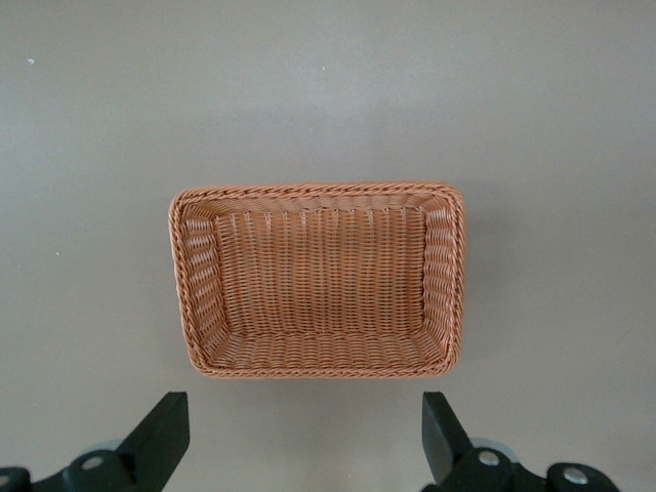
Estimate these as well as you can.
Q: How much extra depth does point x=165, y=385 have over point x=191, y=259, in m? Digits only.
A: 0.084
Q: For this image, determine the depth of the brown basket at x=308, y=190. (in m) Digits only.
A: 0.449
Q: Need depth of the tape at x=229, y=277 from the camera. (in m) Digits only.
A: No tape in view.
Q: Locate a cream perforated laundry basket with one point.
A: Not visible.
